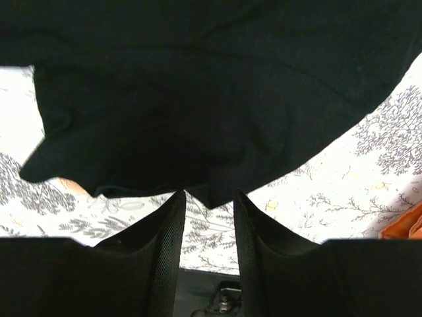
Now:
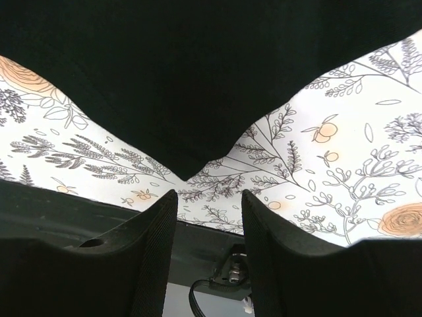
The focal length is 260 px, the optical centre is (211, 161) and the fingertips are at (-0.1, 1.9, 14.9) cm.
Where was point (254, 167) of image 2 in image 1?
[230, 228]
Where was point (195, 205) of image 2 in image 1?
[191, 255]
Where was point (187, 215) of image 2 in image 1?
[185, 263]
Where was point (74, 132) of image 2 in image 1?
[107, 215]
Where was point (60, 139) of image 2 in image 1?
[96, 220]
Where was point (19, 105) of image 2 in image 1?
[72, 201]
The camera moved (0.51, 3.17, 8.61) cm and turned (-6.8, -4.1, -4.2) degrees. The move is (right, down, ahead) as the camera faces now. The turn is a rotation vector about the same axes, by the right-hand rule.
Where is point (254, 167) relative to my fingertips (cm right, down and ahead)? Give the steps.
In image 1: (230, 228)
Lens distortion: small
Corrected for the turn = (230, 228) rotated by (6.8, 4.1, 4.2) degrees = (244, 198)
Parallax in y = 198 - 167 = 31 px
Pixels from centre = 198 - 161 = 37 px
Depth = (focal length · move down - pixels from centre · move ahead) / parallax = (260 · 3.17 - 37 · 8.61) / 31 = (824.2 - 318.57) / 31 = 505.63 / 31 = 16.3 cm
Right of the camera = (x - centre x) · depth / focal length = (254 - 211) · 16.3 / 260 = 2.7 cm
Down from the camera = (y - centre y) · depth / focal length = (167 - 161) · 16.3 / 260 = 0.4 cm
Offset = (right, down, depth) - fingertips = (2.7, 0.4, 16.3) - (-0.1, 1.9, 14.9) = (2.8, -1.5, 1.4) cm
If I closed now, would that point be between the fingertips? no
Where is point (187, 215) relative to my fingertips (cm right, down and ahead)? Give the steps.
In image 1: (185, 263)
Lens distortion: small
Corrected for the turn = (185, 263) rotated by (6.8, 4.1, 4.2) degrees = (198, 227)
Parallax in y = 227 - 215 = 12 px
Pixels from centre = 227 - 161 = 66 px
Depth = (focal length · move down - pixels from centre · move ahead) / parallax = (260 · 3.17 - 66 · 8.61) / 12 = (824.2 - 568.26) / 12 = 255.94 / 12 = 21.3 cm
Right of the camera = (x - centre x) · depth / focal length = (187 - 211) · 21.3 / 260 = -2.0 cm
Down from the camera = (y - centre y) · depth / focal length = (215 - 161) · 21.3 / 260 = 4.4 cm
Offset = (right, down, depth) - fingertips = (-2.0, 4.4, 21.3) - (-0.1, 1.9, 14.9) = (-1.9, 2.5, 6.4) cm
If I closed now, would that point be between the fingertips? no
